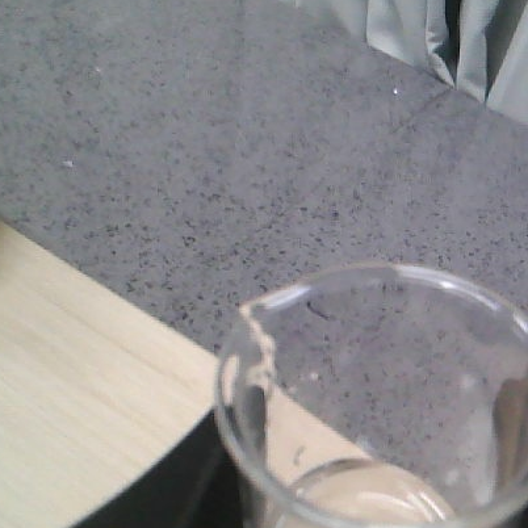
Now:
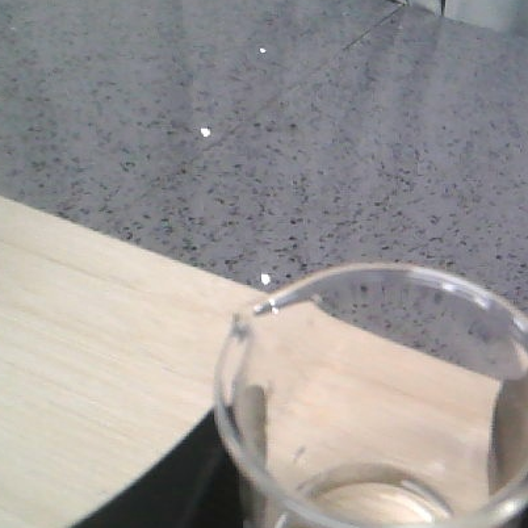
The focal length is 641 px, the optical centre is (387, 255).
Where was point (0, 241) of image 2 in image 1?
[84, 323]
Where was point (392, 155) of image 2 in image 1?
[417, 259]
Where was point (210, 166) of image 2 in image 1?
[259, 249]
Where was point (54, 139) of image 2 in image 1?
[128, 203]
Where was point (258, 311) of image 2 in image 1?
moved
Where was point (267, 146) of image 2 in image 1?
[310, 234]
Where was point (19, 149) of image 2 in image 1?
[96, 209]
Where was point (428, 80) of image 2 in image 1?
[462, 178]
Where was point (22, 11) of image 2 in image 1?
[107, 50]
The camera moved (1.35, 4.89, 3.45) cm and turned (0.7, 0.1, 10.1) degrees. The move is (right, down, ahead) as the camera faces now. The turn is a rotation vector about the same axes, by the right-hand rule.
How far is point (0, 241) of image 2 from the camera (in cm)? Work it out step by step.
In image 1: (84, 323)
Lens distortion: too large to triangulate
Depth ~ 19.1 cm
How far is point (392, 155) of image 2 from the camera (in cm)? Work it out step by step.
In image 1: (417, 259)
Lens distortion: small
Without the rotation = (417, 259) rotated by (-0.7, -0.1, -10.1) degrees = (417, 262)
Shift in y = 262 - 155 = 107 px
Pixels from centre = 262 - 255 = 7 px
Depth = (focal length * move down - pixels from centre * move ahead) / shift = (641 * 4.89 - 7 * 3.45) / 107 = (3134.49 - 24.15) / 107 = 3110.34 / 107 = 29.1 cm
